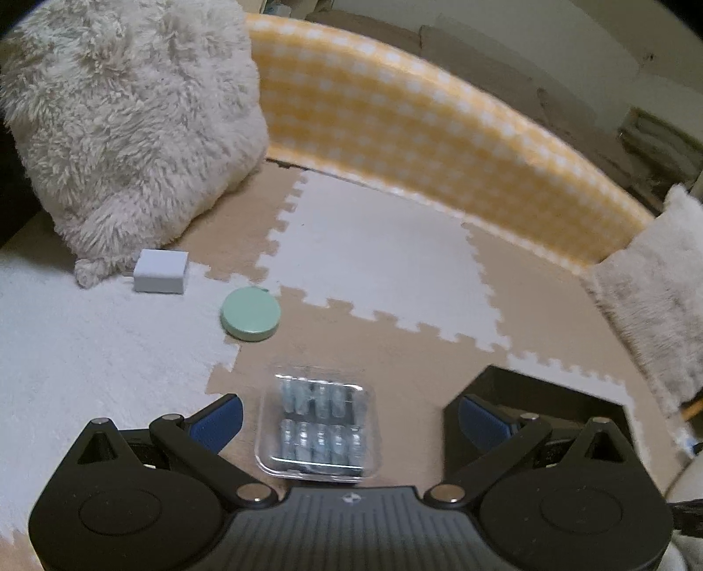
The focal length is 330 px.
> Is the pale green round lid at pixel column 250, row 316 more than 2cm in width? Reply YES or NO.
YES.
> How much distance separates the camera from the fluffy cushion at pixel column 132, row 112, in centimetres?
Roughly 18.0cm.
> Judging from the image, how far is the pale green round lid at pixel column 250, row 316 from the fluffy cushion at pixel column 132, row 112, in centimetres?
Roughly 20.5cm.
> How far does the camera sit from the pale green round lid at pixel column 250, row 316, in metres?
Roughly 0.257m.
